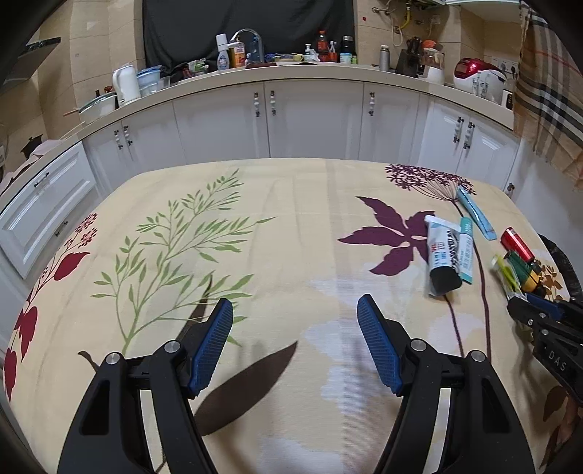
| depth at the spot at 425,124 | 0.872 metres. |
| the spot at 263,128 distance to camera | 0.918 metres. |
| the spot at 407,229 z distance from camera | 0.213 metres. |
